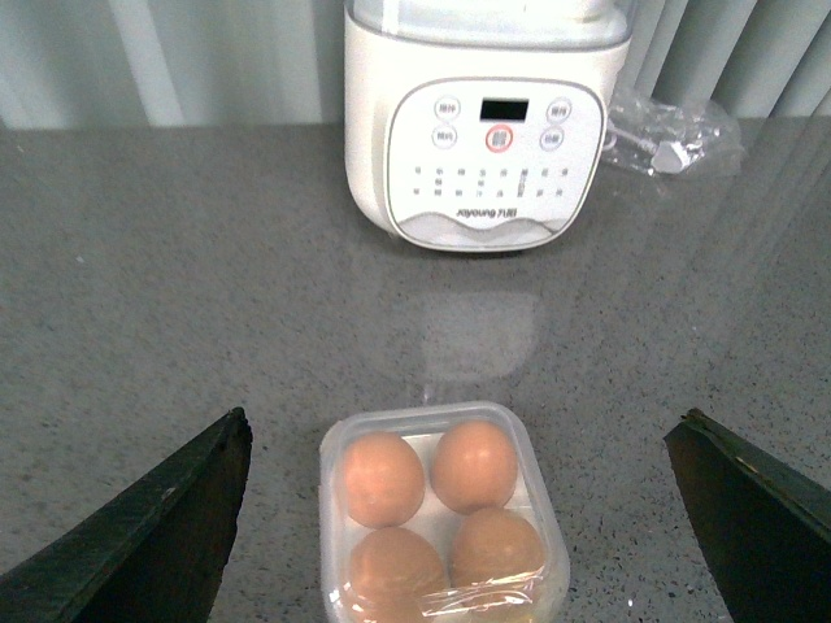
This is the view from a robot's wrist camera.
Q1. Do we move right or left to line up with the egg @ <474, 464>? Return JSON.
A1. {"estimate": "right"}

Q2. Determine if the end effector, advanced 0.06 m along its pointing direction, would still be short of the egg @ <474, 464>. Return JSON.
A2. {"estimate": true}

